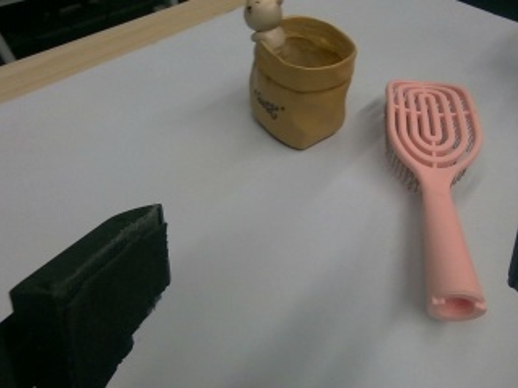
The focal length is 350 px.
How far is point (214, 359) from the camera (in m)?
0.191
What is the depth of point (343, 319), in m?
0.211
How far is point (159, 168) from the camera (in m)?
0.270
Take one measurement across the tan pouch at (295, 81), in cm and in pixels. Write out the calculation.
True size: about 7.6 cm
Opposite edges: (251, 73), (347, 91)
Apparent size = sqrt((347 - 251)^2 + (91 - 73)^2) = 98 px
